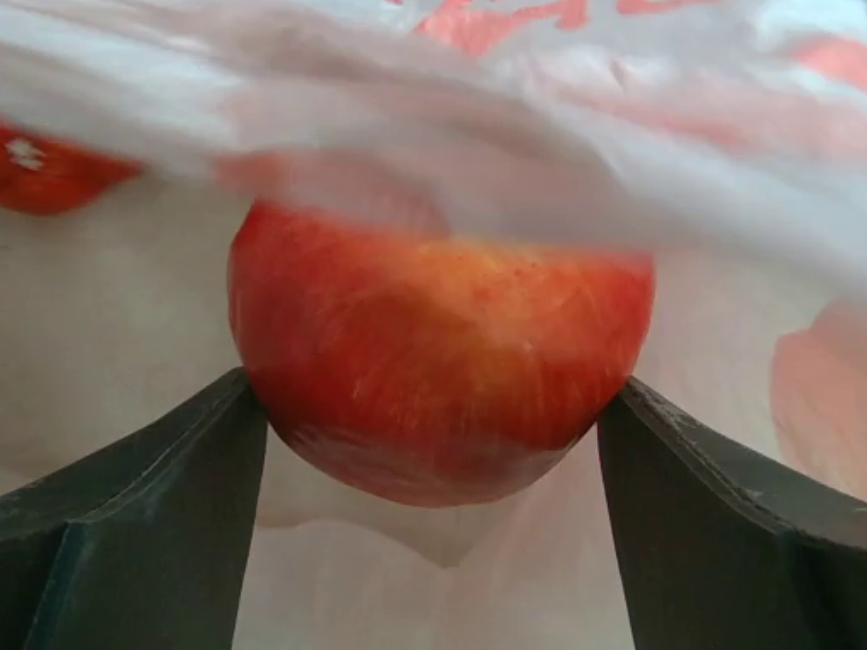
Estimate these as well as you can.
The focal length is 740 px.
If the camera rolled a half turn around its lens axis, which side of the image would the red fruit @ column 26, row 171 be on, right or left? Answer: Right
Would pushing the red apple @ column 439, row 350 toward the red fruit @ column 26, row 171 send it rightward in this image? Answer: No
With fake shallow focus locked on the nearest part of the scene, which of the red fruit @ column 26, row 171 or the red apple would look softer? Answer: The red fruit
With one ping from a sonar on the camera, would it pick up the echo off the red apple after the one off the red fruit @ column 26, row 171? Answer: No
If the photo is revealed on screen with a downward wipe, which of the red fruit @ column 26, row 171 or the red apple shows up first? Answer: The red fruit
